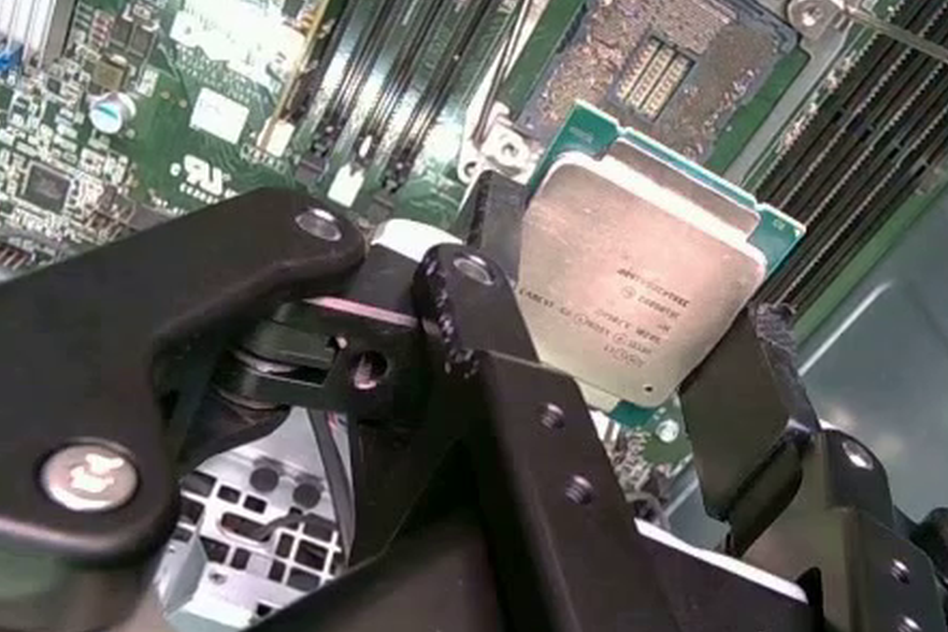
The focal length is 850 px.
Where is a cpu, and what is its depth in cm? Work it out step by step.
Pixel: (641, 259)
Edges: (526, 208), (729, 325)
Span in the image = √((729 − 526)² + (325 − 208)²) = 234 px
Physical span ≈ 4.2 cm
Distance from the camera = focal length × physical span ÷ span in the image = 850 × 4.2 ÷ 234 = 15.3 cm
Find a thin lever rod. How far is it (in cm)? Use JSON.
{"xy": [929, 46], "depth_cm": 21.2}
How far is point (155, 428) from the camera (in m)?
0.068
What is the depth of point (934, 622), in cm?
9.0
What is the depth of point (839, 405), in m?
0.249
